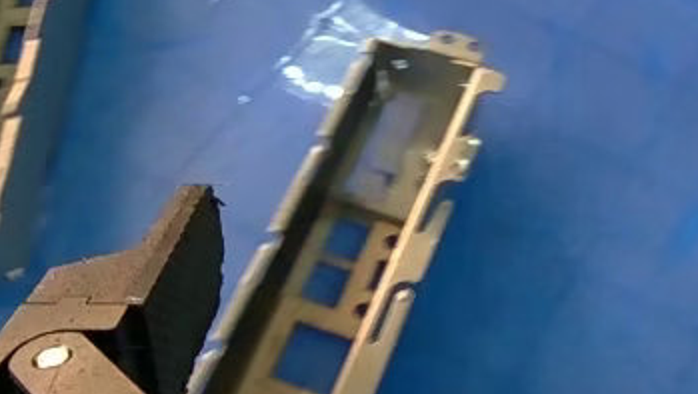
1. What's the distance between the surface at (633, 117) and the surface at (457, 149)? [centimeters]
That's roughly 6.3 centimetres.
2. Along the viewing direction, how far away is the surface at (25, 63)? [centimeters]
I'd say 21.9 centimetres.
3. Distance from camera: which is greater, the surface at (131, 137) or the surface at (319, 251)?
The surface at (131, 137), I'd say.
